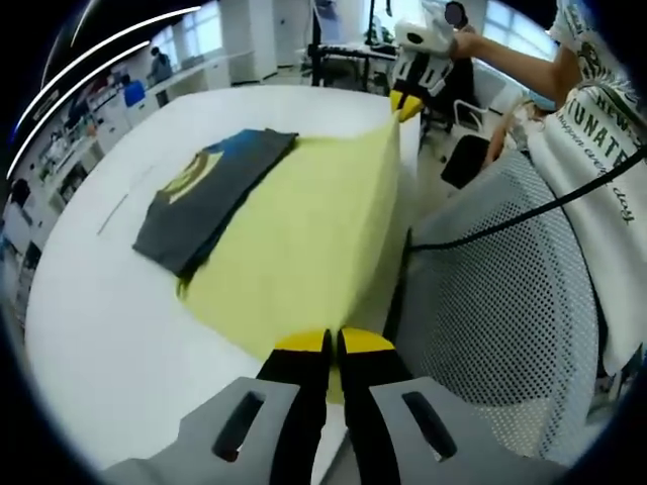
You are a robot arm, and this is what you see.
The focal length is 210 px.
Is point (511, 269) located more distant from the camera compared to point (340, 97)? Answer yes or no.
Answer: No.
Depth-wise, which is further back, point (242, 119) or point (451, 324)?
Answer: point (242, 119)
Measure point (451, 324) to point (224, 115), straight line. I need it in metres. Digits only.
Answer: 0.674
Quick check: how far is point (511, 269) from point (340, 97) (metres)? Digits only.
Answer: 0.615
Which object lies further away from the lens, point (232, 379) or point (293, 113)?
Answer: point (293, 113)
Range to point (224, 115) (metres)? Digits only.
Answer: 0.485
